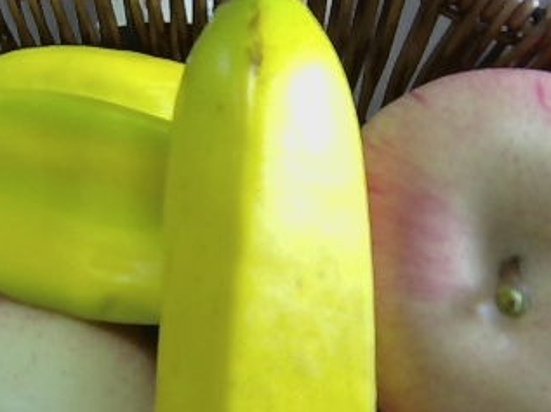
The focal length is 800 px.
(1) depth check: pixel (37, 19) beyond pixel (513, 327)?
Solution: yes
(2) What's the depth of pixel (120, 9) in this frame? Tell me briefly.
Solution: 21.7 cm or so.
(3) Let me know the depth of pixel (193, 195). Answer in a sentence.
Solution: Pixel (193, 195) sits about 14.5 cm away.
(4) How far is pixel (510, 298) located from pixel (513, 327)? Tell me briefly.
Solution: 0.6 cm
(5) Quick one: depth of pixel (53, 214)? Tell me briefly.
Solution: 17.2 cm or so.
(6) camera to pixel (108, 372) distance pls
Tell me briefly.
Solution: Approximately 16.8 cm.
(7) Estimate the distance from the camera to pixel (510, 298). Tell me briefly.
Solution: Estimated at 15.6 cm.
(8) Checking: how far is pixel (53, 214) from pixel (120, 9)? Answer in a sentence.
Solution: It's about 7.2 cm.
